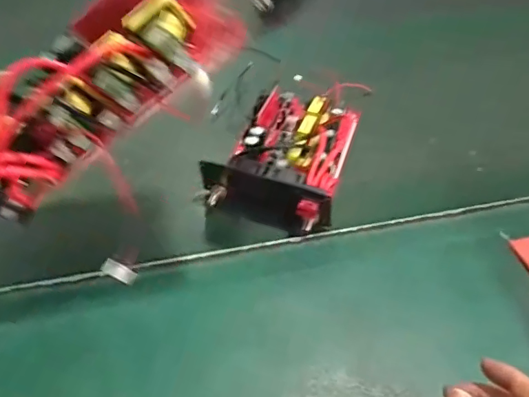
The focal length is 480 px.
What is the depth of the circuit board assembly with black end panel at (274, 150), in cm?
54.9
